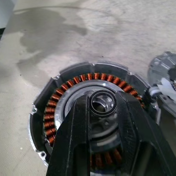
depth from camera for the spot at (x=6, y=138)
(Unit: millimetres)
138 millimetres
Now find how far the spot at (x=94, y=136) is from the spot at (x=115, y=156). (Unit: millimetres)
17 millimetres
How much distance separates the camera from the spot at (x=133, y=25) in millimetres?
219 millimetres
